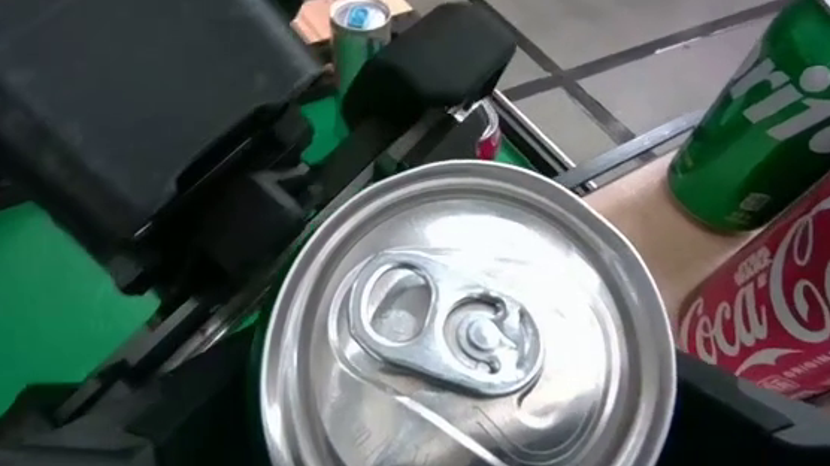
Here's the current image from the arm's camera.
### Suppose a tracker confused the two and placed the Coca-Cola can at (777,317) at the silver pull-tab lid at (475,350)'s location. In the image, is its error toward the left or right?
left

### If the photo is trimmed a little at a time from the top, which of the silver pull-tab lid or the green Sprite can at (790,118) gets cut off first?
the green Sprite can

### If a sideways scanning beam hits the Coca-Cola can at (777,317) after the silver pull-tab lid, is it travelling toward the left or right?
right

### If a torch held at the camera lights two identical objects, which ends up lit more weakly, the Coca-Cola can at (777,317) or the silver pull-tab lid?
the Coca-Cola can

### With fake shallow focus locked on the nearest part of the scene, which of the Coca-Cola can at (777,317) or the silver pull-tab lid would look crisper?
the silver pull-tab lid

### Turning the picture 90 degrees anticlockwise into portrait, which half would hold the green Sprite can at (790,118), the top or bottom?
top

